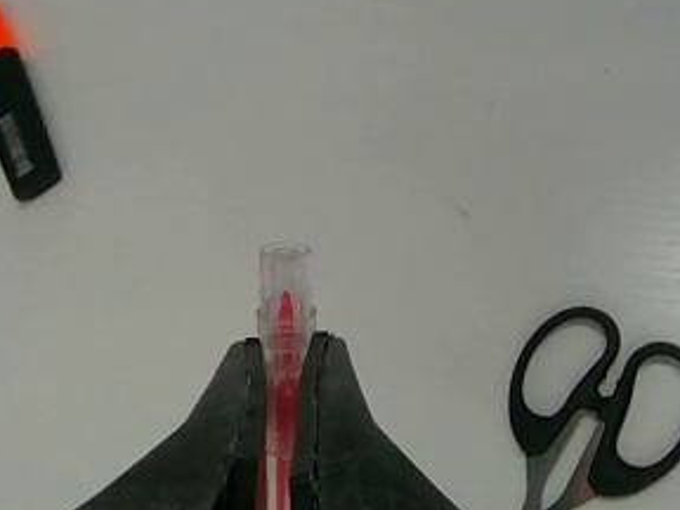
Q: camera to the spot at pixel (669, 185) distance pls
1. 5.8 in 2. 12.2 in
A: 2. 12.2 in
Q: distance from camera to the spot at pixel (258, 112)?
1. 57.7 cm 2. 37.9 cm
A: 2. 37.9 cm
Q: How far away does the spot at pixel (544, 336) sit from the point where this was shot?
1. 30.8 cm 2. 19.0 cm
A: 1. 30.8 cm
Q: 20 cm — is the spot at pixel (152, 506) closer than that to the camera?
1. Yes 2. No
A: 1. Yes
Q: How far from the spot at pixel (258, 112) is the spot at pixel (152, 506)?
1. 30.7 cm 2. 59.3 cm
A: 1. 30.7 cm
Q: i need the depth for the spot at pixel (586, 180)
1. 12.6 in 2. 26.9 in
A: 1. 12.6 in
